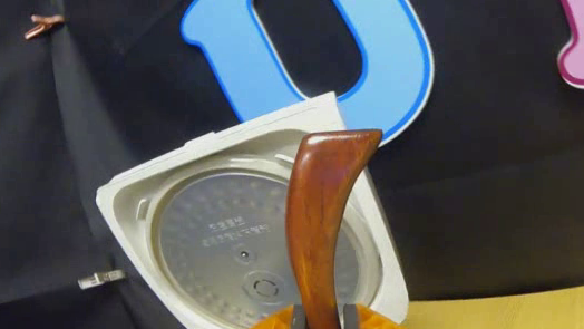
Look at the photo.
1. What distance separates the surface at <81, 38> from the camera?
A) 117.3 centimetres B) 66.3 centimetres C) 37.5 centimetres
B)
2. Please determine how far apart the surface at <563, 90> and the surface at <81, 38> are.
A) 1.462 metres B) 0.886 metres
B)
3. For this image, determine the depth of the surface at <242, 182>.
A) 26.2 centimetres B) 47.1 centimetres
A)
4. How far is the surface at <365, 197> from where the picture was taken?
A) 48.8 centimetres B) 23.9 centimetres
B)
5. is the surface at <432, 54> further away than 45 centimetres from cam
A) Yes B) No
B)
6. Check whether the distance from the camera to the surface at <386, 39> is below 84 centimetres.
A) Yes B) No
A)
